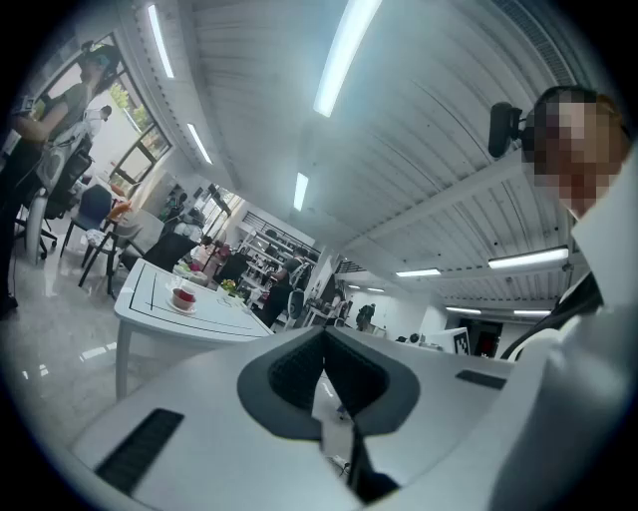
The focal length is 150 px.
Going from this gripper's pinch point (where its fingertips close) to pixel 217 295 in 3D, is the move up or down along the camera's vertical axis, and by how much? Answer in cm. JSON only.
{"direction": "down", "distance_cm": 22.9}

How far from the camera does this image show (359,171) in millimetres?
1995

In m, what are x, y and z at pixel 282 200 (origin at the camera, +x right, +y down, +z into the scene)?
(-1.023, -1.472, 3.795)

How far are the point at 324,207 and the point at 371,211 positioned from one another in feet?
3.545

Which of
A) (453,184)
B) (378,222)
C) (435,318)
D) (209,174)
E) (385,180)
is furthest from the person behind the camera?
(435,318)

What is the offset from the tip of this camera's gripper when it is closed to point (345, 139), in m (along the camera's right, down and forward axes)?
(0.296, -1.521, 1.503)

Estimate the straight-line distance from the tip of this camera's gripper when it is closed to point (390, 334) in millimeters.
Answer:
5916

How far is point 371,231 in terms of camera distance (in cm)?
321.6

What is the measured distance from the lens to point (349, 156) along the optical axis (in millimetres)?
1832

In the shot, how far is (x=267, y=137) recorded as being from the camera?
2.026 m

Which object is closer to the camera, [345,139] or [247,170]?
[345,139]

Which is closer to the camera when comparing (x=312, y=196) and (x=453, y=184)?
(x=453, y=184)

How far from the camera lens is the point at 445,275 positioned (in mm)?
3282

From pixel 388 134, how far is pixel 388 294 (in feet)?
17.743

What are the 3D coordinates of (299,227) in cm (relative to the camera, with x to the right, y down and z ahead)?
(-64.3, -84.8, 440.2)

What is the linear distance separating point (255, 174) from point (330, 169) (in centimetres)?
205.0

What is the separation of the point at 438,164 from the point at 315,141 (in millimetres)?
1599

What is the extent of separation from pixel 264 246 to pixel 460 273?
5.050 metres

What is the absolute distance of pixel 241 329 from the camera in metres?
0.687

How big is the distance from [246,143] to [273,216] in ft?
7.350

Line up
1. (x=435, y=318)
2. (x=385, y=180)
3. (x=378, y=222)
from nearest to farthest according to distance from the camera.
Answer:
(x=385, y=180) → (x=378, y=222) → (x=435, y=318)

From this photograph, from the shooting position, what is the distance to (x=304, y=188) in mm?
2338

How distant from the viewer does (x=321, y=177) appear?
2.451 metres

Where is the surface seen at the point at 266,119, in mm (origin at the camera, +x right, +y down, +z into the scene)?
(-800, -2003, 1692)

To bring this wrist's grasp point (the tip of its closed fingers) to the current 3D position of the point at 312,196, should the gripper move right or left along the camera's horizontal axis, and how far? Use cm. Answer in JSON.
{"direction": "left", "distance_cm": 19.5}

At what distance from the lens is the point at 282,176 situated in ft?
9.412

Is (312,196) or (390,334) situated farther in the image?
(390,334)
